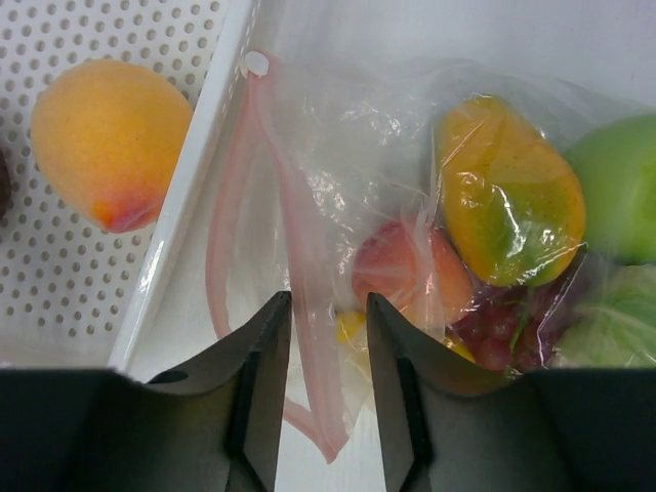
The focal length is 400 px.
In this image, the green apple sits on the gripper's right.
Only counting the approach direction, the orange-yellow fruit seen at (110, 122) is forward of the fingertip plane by 2.9 inches.
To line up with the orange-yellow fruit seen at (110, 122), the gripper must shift left.
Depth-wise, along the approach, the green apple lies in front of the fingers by 2.9 inches.
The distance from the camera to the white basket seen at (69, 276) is 10.1 inches.
